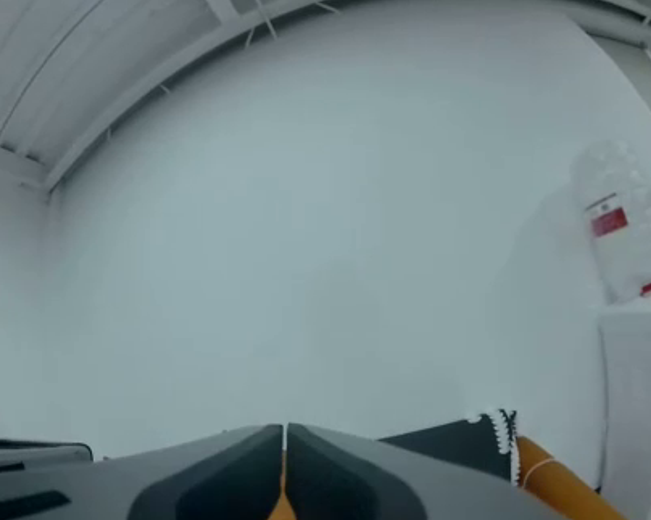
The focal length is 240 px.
How far back is the spot at pixel 102,115 relative to the spot at pixel 395,185, as seen by the camera? Answer in meters. Use a full sentence.
The depth of the spot at pixel 102,115 exceeds that of the spot at pixel 395,185 by 0.54 meters.
Depth of the spot at pixel 387,95 from the viewer? Answer in meters. Use a full sentence.
The spot at pixel 387,95 is at a depth of 0.96 meters.
Farther one, the spot at pixel 150,158 or the spot at pixel 385,123? Use a full sentence.
When the spot at pixel 150,158 and the spot at pixel 385,123 are compared by camera distance, the farther is the spot at pixel 150,158.
Judge whether the spot at pixel 498,219 lies more than 0.6 meters away from the camera. Reply YES or NO.
YES
